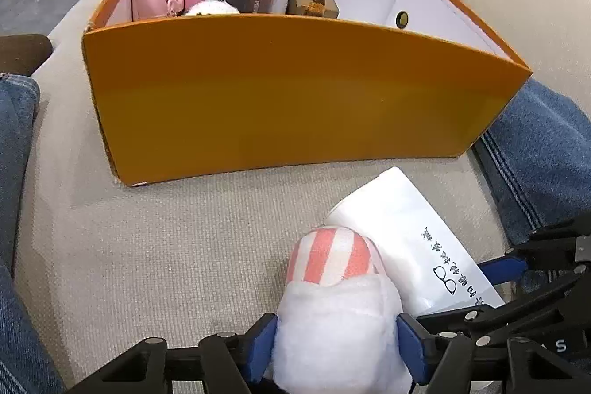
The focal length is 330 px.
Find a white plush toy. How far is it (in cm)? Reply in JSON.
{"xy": [337, 336], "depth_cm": 13.1}
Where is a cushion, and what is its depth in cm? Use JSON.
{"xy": [160, 248], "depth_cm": 18.3}
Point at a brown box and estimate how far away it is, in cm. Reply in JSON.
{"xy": [312, 2], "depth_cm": 23.3}
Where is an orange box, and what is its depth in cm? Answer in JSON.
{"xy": [292, 93], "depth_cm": 16.4}
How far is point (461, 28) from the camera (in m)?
0.251
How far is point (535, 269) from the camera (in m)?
0.189
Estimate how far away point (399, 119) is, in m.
0.217
